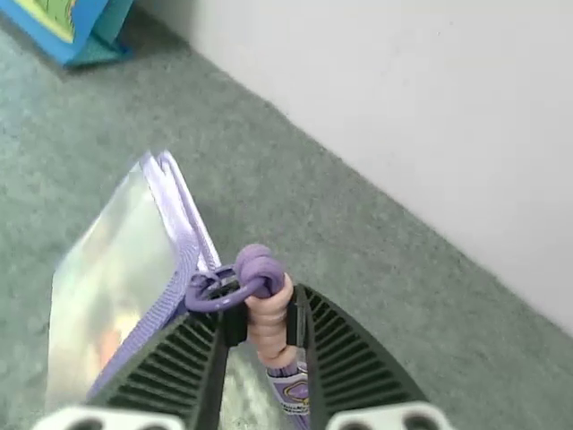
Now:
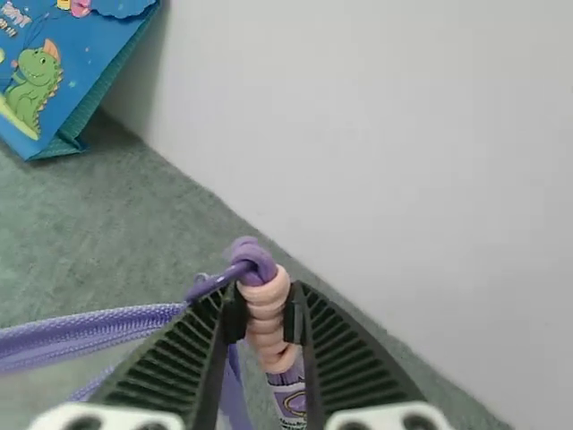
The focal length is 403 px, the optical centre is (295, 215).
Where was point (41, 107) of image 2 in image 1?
[73, 3]
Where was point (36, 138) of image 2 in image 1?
[70, 41]
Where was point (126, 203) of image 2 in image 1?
[174, 113]
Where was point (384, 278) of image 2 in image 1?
[478, 196]
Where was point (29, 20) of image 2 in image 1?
out of view
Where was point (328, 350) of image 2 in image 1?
on the gripper
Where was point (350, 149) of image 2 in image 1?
[446, 27]
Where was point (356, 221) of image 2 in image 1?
[447, 126]
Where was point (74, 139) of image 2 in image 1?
[112, 42]
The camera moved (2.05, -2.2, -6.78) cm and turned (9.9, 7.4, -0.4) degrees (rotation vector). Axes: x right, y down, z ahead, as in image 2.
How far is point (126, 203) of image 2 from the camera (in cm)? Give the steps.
Same point in image 1: (174, 113)
Lens distortion: small
Without the rotation = (174, 113) rotated by (-9.9, -7.4, 0.4) degrees = (120, 181)
Disparity in y = 181 - 203 = -22 px
Pixels from centre = 181 - 215 = -34 px
Depth = (focal length * move down - pixels from centre * move ahead) / disparity = (403 * (-2.2) - (-34) * (-6.78)) / (-22) = (-886.6 - 230.52) / (-22) = -1117.12 / (-22) = 50.8 cm
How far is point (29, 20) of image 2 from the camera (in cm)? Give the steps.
Same point in image 1: out of view, so can't triangulate
Estimated depth: about 50.7 cm
